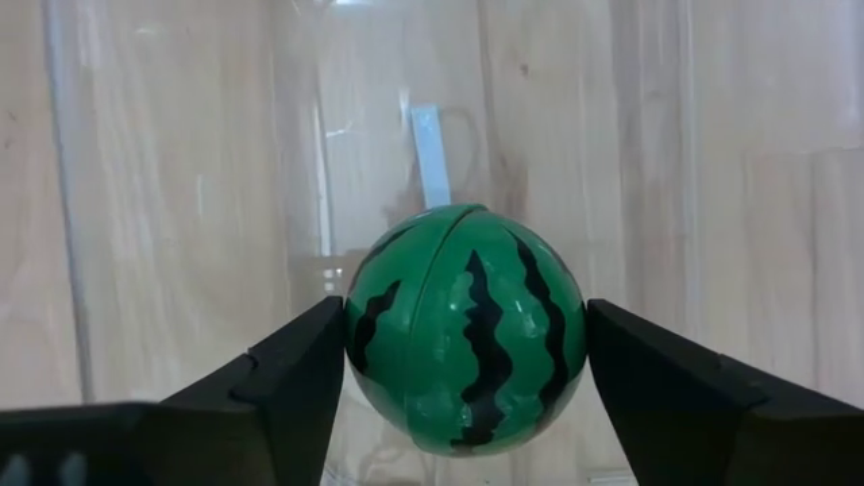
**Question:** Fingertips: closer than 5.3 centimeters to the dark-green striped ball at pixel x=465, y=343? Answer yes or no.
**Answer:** Yes.

